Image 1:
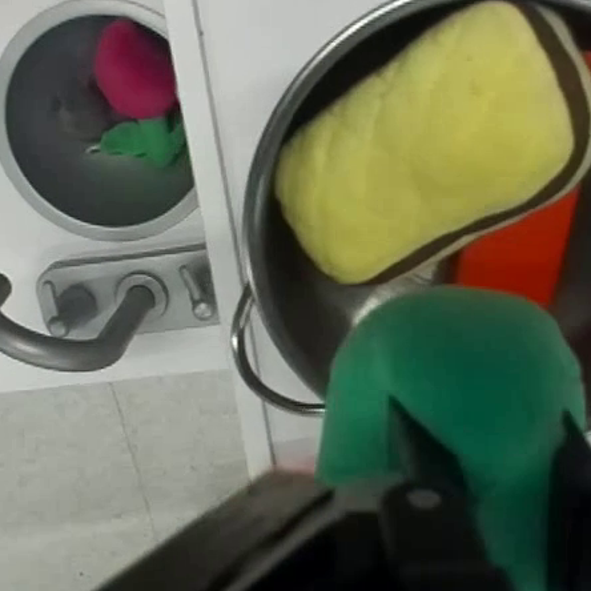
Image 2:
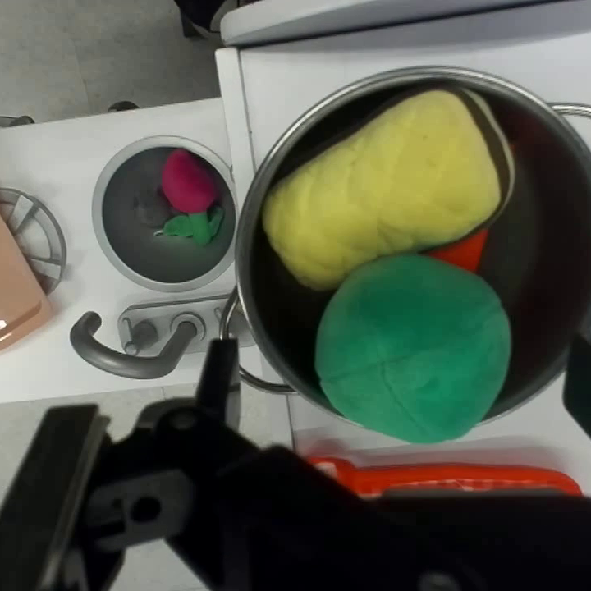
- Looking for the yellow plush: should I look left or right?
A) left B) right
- B
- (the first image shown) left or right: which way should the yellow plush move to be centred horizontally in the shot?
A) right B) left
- B
